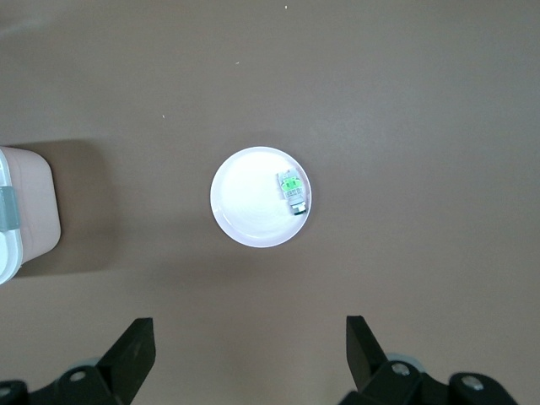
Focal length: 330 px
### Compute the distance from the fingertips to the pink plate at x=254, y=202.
about 44.9 centimetres

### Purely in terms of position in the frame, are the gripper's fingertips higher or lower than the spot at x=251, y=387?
higher

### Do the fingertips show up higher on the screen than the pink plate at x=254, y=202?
no

